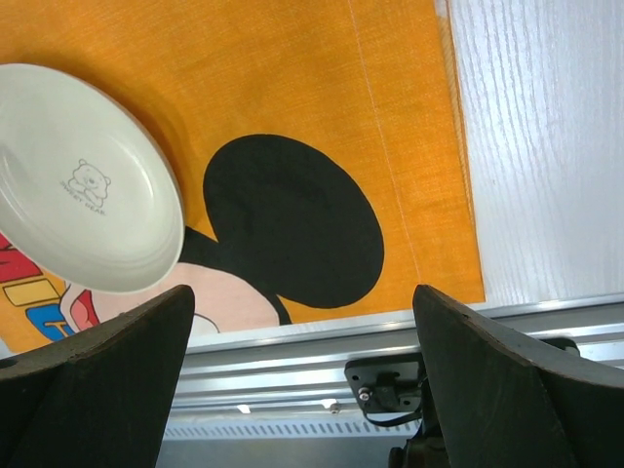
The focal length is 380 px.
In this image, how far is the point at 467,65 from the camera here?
22.5 cm

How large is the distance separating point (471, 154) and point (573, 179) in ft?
0.22

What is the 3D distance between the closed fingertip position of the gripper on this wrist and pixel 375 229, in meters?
0.15

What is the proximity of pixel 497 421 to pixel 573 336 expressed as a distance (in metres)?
0.28

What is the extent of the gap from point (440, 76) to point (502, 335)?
18.6 centimetres

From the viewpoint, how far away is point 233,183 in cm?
29.6

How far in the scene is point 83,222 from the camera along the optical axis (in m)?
0.35

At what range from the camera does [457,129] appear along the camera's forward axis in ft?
0.80

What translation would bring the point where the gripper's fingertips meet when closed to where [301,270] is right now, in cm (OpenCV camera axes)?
(-0.5, 0.8, 17.7)

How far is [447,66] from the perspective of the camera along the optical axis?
0.23 m

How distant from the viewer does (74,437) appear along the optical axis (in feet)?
0.24

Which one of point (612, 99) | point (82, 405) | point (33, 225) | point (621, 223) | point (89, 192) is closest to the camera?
point (82, 405)

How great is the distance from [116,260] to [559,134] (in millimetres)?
368

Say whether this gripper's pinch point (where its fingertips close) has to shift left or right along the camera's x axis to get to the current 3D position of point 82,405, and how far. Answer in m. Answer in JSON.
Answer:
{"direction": "left", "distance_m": 0.042}

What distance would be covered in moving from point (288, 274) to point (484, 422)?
0.818 ft

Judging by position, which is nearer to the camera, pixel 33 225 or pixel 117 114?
pixel 117 114

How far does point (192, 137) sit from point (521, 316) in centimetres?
29.8

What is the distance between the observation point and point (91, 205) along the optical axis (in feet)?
1.09

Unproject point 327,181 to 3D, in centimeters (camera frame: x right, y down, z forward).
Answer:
(1.1, -4.0, 27.9)

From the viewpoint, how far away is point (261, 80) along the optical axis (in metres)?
0.25

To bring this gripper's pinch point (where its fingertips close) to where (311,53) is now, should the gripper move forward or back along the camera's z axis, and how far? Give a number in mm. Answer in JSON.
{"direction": "forward", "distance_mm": 88}

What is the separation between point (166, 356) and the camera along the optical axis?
119 mm

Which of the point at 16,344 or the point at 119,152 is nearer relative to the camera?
the point at 119,152

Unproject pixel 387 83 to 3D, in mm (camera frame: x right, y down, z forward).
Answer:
(47, -96, 237)

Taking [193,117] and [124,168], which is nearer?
[193,117]

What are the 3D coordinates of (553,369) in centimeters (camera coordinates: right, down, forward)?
(4.5, 2.4, 7.0)

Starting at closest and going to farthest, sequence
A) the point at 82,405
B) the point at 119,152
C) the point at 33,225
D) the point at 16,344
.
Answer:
the point at 82,405
the point at 119,152
the point at 33,225
the point at 16,344
